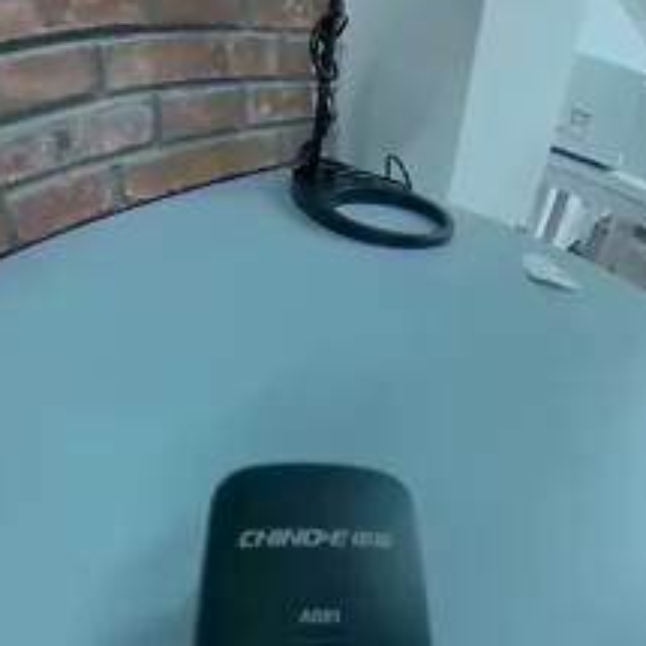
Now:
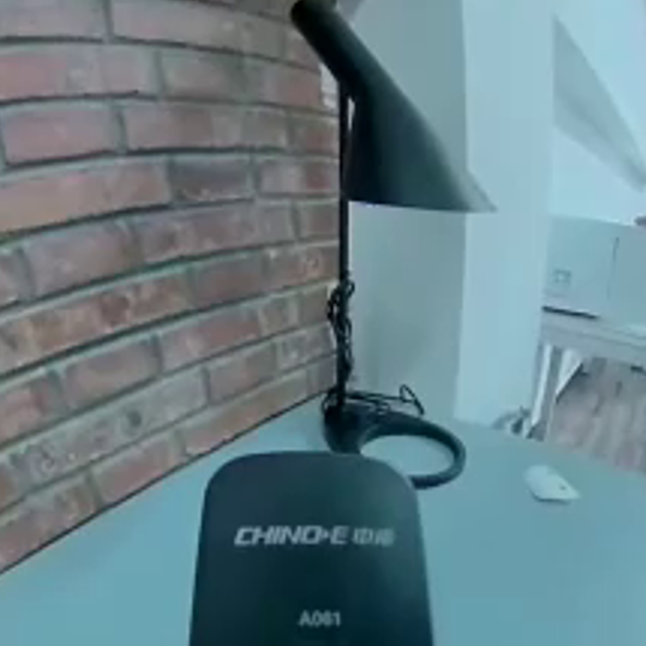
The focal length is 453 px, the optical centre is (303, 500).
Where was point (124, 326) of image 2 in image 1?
[62, 28]
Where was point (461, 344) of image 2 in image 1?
[462, 123]
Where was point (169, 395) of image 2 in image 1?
[109, 119]
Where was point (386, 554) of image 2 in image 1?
moved
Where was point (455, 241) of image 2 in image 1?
[471, 6]
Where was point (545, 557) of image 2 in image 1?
[537, 329]
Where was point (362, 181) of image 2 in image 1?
out of view
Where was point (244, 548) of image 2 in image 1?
moved
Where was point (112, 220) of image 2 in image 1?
out of view
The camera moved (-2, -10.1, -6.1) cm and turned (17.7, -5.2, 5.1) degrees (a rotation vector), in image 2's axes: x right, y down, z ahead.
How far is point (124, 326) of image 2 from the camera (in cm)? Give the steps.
Same point in image 1: (62, 28)
Lens distortion: too large to triangulate
Estimated depth ≈ 43.2 cm
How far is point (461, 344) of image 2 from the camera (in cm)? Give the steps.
Same point in image 1: (462, 123)
Lens distortion: too large to triangulate
Estimated depth ≈ 61.2 cm
